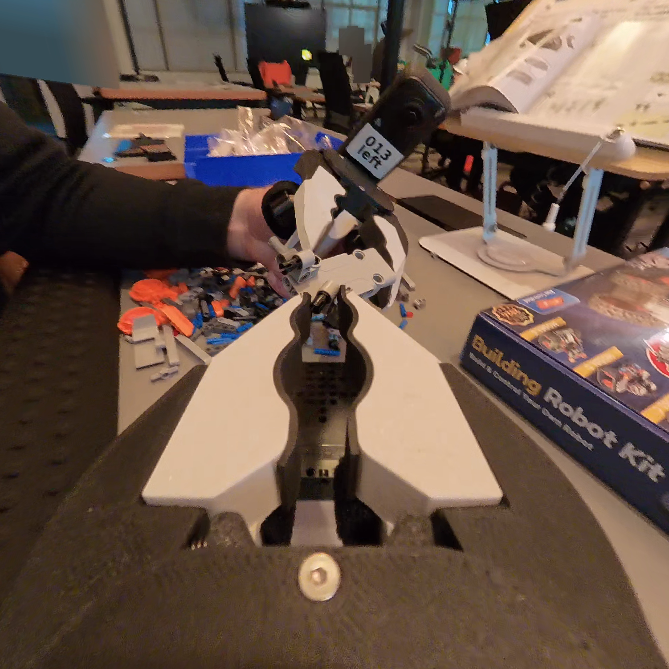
(1) Compute the depth of the spot at (41, 192) in camera coordinates. Report lengths in inches. Reply in plain English.
Solution: 13.8 inches, roughly.
(2) Work out how far the black perforated block at pixel (322, 388) is from the camera's viewpoint. Report lengths in inches. Reply in plain English.
Solution: Roughly 10.8 inches from the viewpoint.
(3) Compute the depth of the white stand at pixel (491, 201) in camera coordinates. Report lengths in inches. Reply in plain English.
Solution: I'd say 21.1 inches.
(4) Which is farther away in this picture, the blue kit box at pixel (613, 365) or the light grey beam assembly at pixel (340, 270)? Reply in plain English.
Solution: That's the blue kit box.
(5) As seen in the photo, which lies farther from the camera: the spot at (23, 427) or the spot at (203, 552)? Reply in plain English.
Solution: The spot at (23, 427) is the farther one.
